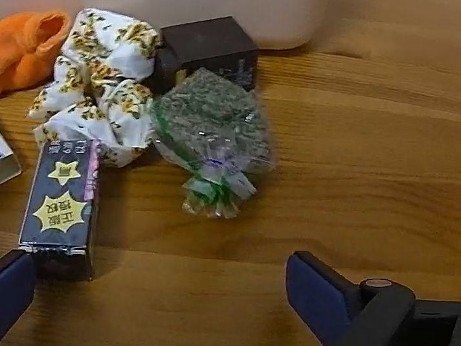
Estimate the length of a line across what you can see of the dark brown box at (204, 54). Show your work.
Real span: about 4.9 cm
Edge pixels: (156, 56), (258, 52)
Apparent span = sqrt((258 - 156)^2 + (56 - 52)^2) = 102 px
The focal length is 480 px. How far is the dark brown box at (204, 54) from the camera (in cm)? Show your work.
Depth = focal length * real span / apparent span = 480 * 4.9 / 102 = 23.1 cm
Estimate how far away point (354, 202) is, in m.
0.198
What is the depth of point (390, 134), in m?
0.228
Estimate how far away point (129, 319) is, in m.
0.162
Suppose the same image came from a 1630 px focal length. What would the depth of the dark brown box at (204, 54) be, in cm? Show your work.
Depth = focal length * real span / apparent span = 1630 * 4.9 / 102 = 78.3 cm
